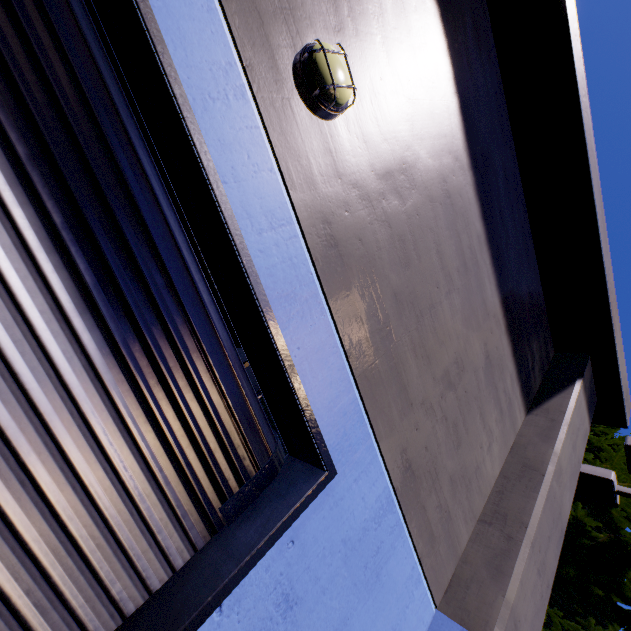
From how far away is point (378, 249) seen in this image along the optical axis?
2.69 meters

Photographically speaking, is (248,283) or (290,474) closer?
(248,283)

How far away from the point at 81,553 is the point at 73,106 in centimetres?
223

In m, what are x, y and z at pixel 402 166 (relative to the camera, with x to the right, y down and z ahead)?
(0.81, -1.40, 2.99)

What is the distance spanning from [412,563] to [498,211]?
4394 millimetres

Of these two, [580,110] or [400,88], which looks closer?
[400,88]

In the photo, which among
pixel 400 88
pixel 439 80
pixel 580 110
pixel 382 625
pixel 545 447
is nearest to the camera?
pixel 382 625

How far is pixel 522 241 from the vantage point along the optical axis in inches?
203

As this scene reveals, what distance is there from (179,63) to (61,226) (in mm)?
1038

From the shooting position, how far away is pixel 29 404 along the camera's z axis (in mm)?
1464

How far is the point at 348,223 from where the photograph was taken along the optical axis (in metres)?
2.46

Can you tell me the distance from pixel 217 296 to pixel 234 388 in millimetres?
13409

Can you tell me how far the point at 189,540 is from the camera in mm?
1891

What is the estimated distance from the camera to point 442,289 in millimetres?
3365

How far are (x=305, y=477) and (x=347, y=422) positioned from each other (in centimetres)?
47

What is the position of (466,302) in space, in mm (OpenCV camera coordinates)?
(1750, -152, 3719)

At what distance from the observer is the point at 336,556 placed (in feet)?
7.20

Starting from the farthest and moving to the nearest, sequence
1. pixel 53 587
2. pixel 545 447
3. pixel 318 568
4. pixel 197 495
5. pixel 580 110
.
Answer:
pixel 580 110
pixel 545 447
pixel 318 568
pixel 197 495
pixel 53 587

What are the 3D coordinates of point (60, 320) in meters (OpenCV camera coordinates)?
(-1.24, 0.02, 1.55)

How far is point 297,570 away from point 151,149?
15.9 metres

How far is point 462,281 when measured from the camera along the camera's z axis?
3.68 m

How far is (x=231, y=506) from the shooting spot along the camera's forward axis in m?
2.04

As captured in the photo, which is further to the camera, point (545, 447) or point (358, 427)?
point (545, 447)
